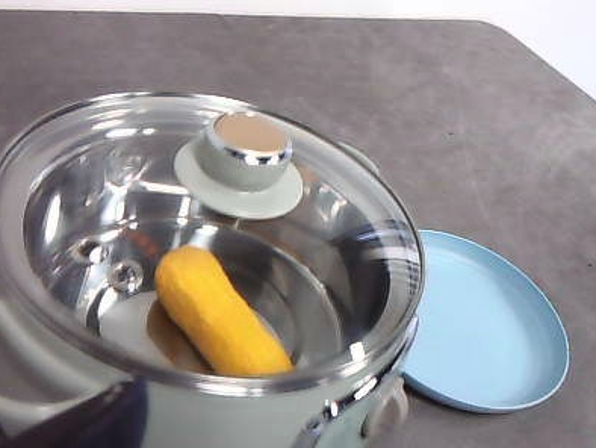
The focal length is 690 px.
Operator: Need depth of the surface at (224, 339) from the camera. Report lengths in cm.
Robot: 40.7 centimetres
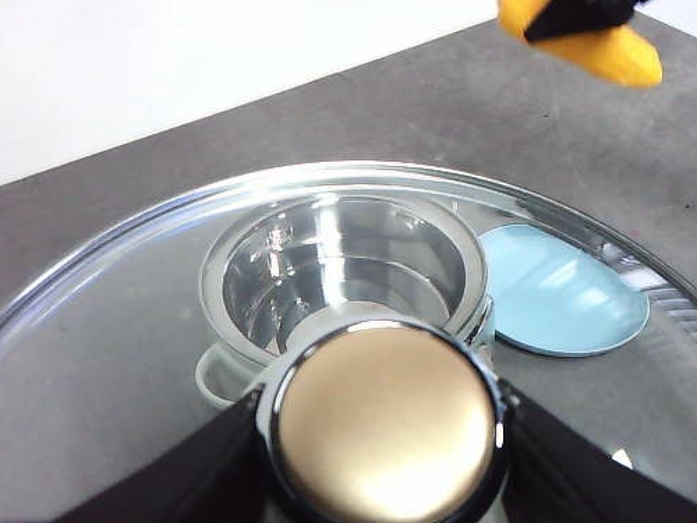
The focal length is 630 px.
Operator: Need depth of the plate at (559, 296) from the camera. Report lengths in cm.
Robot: 64.8 centimetres
